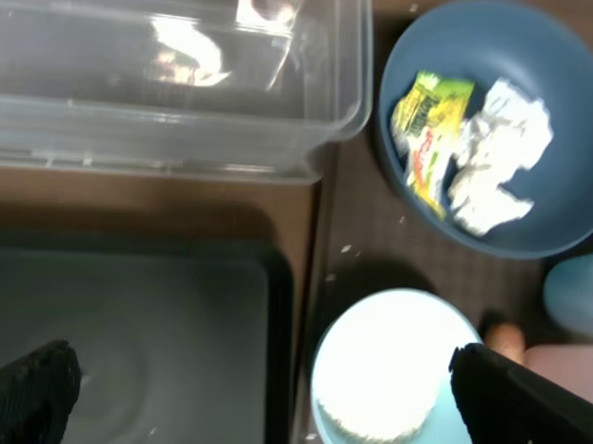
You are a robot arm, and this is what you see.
**Question:** Would the white tissue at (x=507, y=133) be left of centre in a horizontally flipped copy of this image?
**Answer:** yes

**Question:** To drag the white tissue toward the middle of the image, which side of it do you hold, right or left?
**Answer:** left

